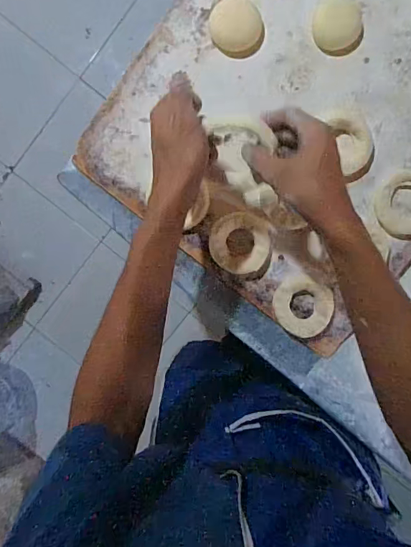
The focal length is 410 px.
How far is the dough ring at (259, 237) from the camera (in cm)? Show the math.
Opposite edges: (241, 212), (241, 278)
Physical size ≈ 8.2 cm
Size in pixels = 278 - 212 = 66 px
Distance = focal length · physical size / size in pixels = 410 · 8.2 / 66 = 50.9 cm
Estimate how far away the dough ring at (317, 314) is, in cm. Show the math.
Opposite edges: (303, 275), (303, 339)
Physical size ≈ 8.1 cm
Size in pixels = 339 - 275 = 64 px
Distance = focal length · physical size / size in pixels = 410 · 8.1 / 64 = 51.9 cm
